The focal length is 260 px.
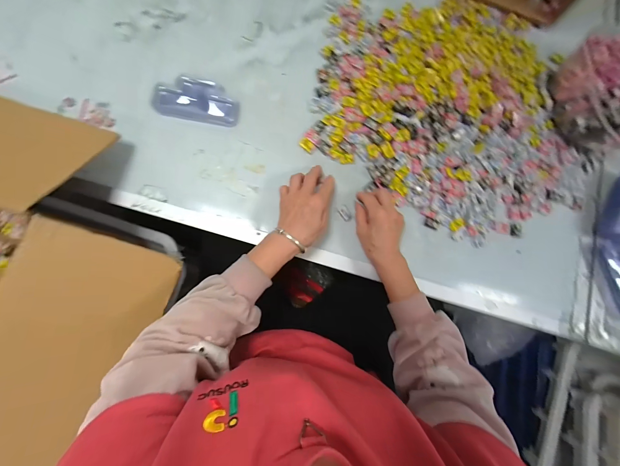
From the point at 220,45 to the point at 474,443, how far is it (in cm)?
68.4

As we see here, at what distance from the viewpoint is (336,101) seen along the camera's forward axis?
48.4 cm

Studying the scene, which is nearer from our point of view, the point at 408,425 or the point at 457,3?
the point at 408,425

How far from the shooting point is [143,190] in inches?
17.28

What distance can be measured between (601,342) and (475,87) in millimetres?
512

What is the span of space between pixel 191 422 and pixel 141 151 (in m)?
0.421

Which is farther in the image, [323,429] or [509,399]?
[509,399]

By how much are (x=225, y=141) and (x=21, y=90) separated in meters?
0.352

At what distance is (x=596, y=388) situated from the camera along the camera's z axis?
0.603 metres

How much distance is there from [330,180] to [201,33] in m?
0.371

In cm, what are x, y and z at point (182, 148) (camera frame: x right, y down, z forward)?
(-22.1, -14.7, 45.3)

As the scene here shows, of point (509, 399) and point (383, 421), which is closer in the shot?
point (383, 421)

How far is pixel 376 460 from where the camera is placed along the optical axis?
0.693 feet

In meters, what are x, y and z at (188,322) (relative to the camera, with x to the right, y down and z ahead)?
(-0.140, 0.103, 0.299)

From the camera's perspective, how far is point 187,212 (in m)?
0.437

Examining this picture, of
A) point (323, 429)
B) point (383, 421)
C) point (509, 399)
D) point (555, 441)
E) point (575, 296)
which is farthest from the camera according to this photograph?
point (509, 399)

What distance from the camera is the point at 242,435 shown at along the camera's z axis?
205 mm

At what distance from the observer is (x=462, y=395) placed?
12.52 inches

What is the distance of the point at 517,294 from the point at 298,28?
647mm

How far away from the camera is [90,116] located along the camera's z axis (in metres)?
0.446

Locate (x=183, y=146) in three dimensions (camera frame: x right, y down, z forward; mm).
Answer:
(-221, -151, 455)

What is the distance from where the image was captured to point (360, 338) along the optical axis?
66.4 centimetres

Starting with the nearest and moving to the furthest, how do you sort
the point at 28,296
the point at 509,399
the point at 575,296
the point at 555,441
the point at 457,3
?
the point at 28,296 < the point at 575,296 < the point at 457,3 < the point at 555,441 < the point at 509,399
